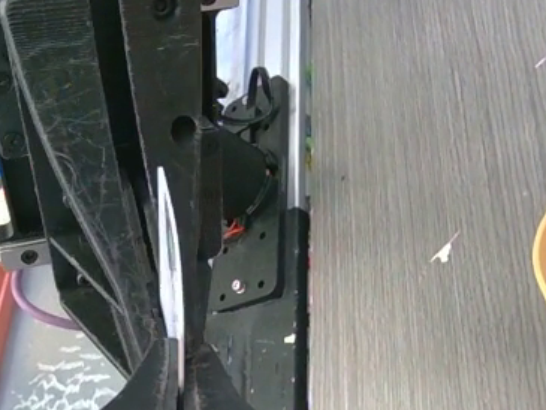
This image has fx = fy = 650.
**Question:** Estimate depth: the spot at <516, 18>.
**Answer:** 0.426 m

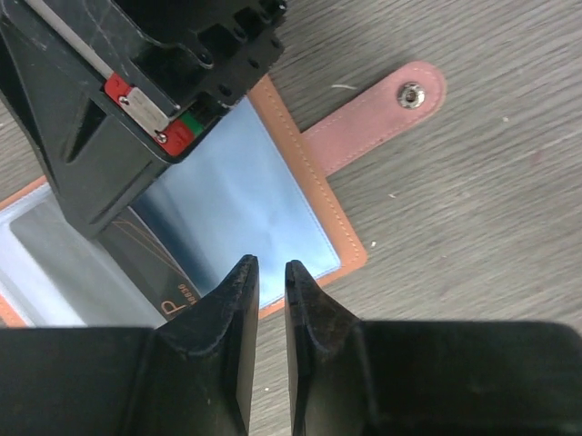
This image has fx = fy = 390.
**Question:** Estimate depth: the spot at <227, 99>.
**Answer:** 0.087 m

